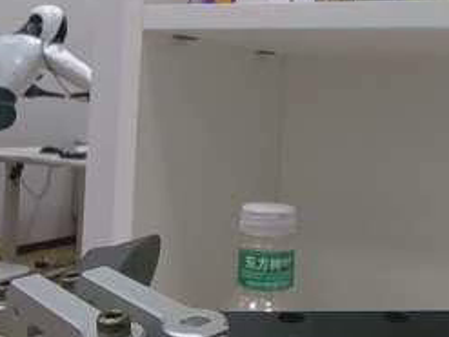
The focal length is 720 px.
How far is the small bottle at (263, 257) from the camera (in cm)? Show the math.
Actual size ≈ 4.0 cm
Edges: (239, 255), (295, 261)
Size in pixels = √((295 - 239)² + (261 - 255)²) = 56 px
Distance = focal length · actual size / size in pixels = 720 · 4.0 / 56 = 51.4 cm
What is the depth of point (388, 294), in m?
0.685
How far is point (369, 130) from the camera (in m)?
0.700
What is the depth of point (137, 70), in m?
0.533
